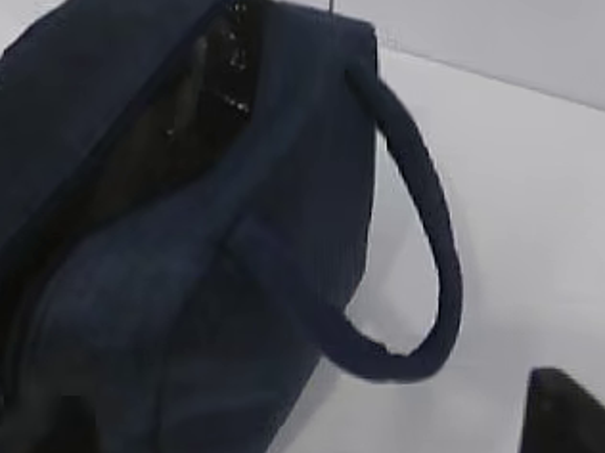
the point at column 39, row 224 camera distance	13 inches
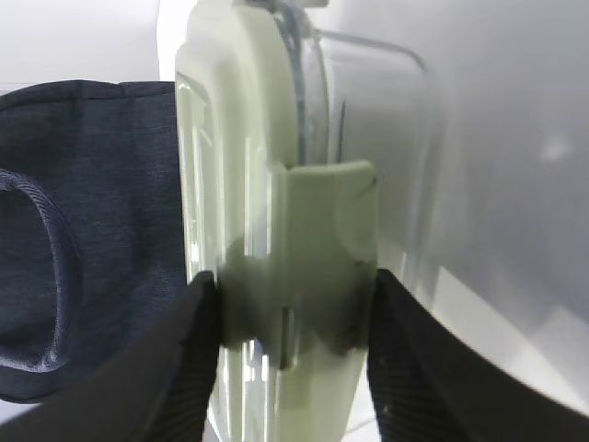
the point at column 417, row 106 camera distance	5 inches
